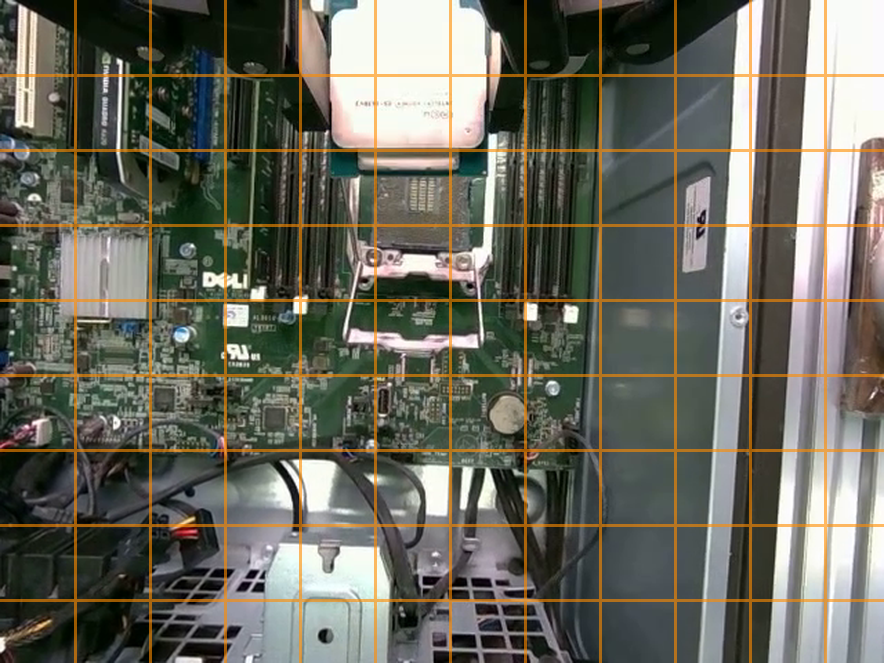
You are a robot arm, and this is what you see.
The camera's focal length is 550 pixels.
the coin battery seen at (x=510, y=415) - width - 2 cm
